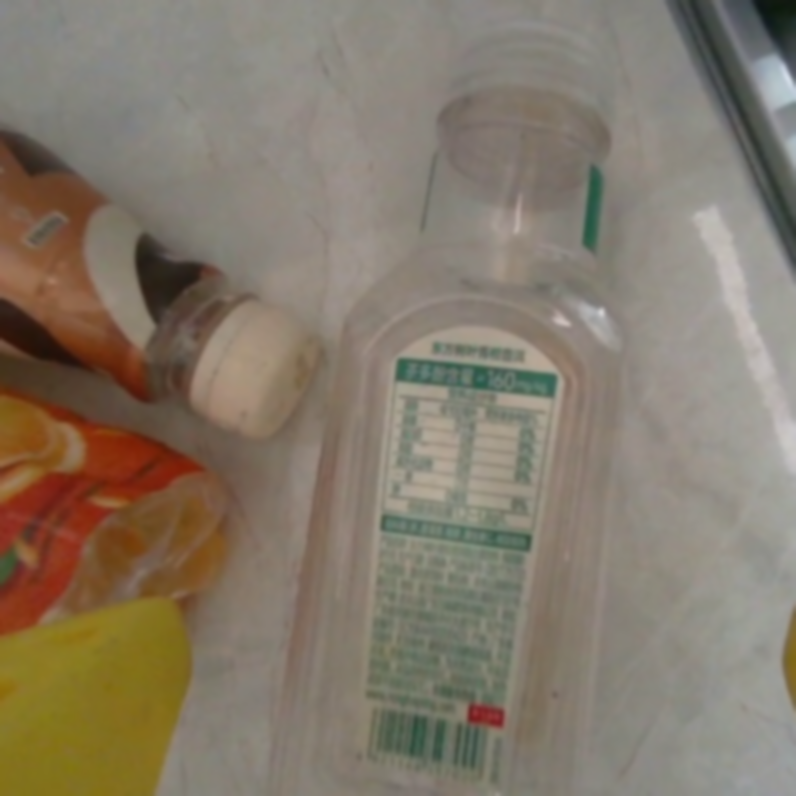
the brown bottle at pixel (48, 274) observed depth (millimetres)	156
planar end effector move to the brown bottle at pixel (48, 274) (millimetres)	99 left; 24 up
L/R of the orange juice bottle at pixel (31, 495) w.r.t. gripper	left
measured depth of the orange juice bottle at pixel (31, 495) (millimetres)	132
